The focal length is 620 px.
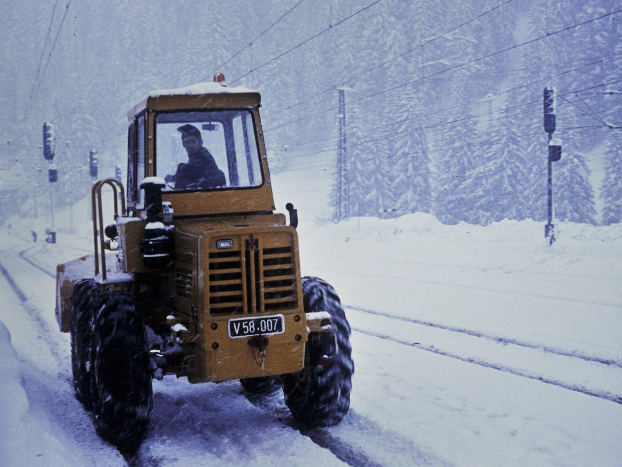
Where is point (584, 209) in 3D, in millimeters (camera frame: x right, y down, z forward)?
(19780, -1756, 44675)

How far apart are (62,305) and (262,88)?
31.0 m

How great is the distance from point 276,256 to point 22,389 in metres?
2.79

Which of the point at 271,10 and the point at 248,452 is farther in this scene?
the point at 271,10

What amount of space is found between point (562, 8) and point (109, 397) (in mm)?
46009

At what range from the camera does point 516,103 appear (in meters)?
47.8

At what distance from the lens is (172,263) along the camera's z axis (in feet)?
16.9

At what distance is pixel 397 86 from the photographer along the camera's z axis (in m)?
43.9

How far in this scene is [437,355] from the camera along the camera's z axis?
7.36 metres

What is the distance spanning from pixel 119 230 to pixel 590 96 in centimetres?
4896

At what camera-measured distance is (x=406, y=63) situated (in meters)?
45.4

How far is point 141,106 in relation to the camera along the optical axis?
524 centimetres

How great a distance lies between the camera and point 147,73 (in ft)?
83.6

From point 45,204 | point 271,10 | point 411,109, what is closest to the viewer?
point 271,10

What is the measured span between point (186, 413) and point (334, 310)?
64.0 inches

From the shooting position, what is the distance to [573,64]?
45.6 meters

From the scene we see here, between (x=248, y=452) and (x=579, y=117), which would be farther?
(x=579, y=117)

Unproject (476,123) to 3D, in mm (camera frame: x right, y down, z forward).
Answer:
(12761, -8505, 47404)

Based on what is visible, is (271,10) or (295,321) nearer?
(295,321)

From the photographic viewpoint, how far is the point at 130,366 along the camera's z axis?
4.51m

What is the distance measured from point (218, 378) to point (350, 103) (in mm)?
42580

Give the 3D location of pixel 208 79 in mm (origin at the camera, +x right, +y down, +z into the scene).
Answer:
(-4811, -7207, 28682)

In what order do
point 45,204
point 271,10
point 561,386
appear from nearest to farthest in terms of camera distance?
1. point 561,386
2. point 271,10
3. point 45,204
